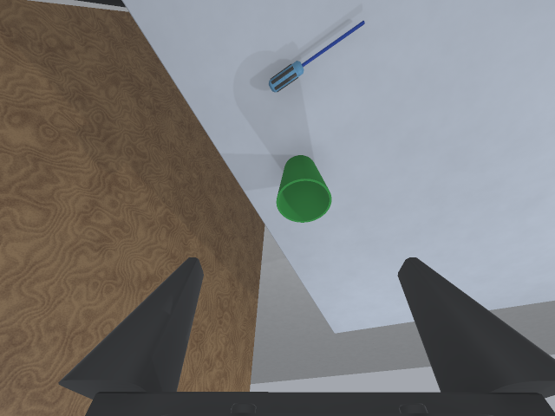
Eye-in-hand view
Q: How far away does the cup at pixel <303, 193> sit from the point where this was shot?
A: 14.3 inches.
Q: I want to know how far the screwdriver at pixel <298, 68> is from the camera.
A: 10.5 inches.
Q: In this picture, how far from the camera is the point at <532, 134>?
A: 12.9 inches.
